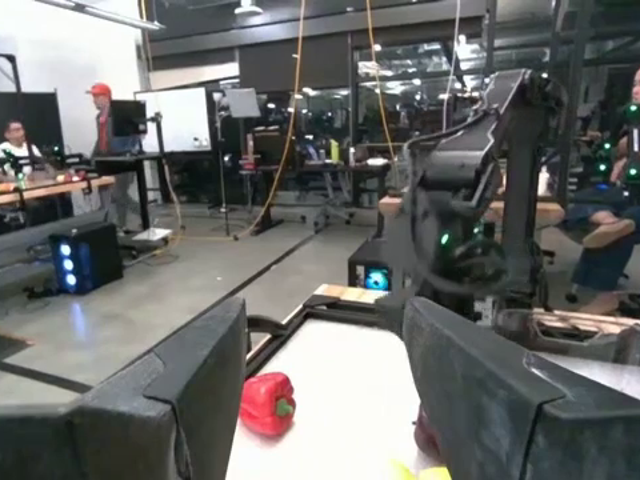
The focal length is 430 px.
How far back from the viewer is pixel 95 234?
122.86 inches

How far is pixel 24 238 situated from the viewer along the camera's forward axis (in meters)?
2.854

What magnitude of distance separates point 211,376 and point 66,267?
3529 mm

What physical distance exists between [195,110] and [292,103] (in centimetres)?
101.1

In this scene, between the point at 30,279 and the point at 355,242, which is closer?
the point at 30,279

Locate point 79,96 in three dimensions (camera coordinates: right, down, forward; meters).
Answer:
(-2.589, -1.544, 4.437)

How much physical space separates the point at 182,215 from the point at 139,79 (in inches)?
67.71

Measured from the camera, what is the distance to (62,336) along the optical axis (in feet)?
8.112

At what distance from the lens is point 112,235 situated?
10.797ft

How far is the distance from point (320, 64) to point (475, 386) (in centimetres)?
485.6

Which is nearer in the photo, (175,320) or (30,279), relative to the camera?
(175,320)

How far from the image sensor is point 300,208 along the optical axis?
5.180m

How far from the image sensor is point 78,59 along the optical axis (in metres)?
4.411

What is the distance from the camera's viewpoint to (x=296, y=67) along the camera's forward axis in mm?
4619

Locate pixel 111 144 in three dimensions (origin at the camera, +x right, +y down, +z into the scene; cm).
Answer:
(-176.4, -80.6, 351.2)

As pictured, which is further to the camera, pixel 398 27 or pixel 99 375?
pixel 398 27

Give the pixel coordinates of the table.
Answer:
(543, 211)

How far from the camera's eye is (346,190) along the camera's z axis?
15.595 ft
